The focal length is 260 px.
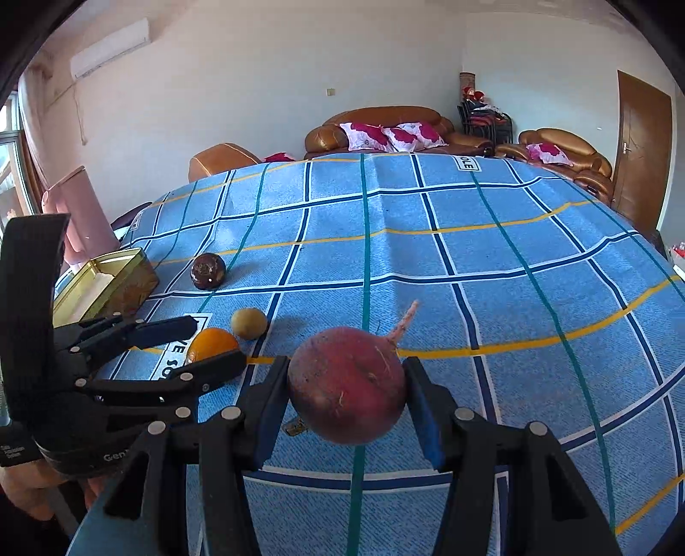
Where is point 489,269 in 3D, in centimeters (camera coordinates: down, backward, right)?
(-2.3, -21.4, 13.2)

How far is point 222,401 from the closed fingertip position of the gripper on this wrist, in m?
0.093

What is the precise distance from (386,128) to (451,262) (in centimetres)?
259.6

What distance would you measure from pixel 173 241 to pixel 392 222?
1.134 ft

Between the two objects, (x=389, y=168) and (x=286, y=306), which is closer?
(x=286, y=306)

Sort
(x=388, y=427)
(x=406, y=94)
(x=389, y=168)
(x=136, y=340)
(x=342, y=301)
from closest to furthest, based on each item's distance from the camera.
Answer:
(x=388, y=427)
(x=136, y=340)
(x=342, y=301)
(x=389, y=168)
(x=406, y=94)

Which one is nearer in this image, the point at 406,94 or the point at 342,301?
the point at 342,301

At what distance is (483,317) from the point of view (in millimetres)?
176

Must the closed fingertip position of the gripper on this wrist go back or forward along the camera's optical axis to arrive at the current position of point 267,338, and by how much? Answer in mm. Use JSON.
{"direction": "forward", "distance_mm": 61}

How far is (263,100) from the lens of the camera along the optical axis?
192.2cm

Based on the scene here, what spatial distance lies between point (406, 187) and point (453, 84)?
13.878 feet

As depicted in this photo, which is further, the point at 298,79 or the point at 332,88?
the point at 332,88

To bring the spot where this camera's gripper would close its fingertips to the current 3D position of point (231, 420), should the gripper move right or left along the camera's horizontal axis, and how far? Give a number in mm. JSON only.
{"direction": "left", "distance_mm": 35}

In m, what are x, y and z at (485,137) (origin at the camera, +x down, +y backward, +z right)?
(-2.147, -2.747, 1.909)

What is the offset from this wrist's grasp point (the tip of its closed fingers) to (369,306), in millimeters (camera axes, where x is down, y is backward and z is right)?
(-27, -71, 17)

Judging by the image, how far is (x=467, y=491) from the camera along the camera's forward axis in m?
0.042

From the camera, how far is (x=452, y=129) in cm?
281.3

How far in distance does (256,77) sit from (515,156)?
287.2 cm

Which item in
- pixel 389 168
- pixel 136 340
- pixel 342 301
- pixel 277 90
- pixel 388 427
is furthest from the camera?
pixel 277 90

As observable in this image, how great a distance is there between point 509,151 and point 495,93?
1395 millimetres

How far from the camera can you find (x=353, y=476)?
11.0cm

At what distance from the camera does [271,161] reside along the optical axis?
174.1cm

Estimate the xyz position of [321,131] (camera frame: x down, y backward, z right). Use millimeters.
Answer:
(-1597, -2206, -233)

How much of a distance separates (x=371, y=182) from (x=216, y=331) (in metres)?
0.270

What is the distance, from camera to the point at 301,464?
117mm

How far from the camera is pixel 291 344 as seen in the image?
0.184 meters

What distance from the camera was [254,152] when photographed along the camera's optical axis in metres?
2.182
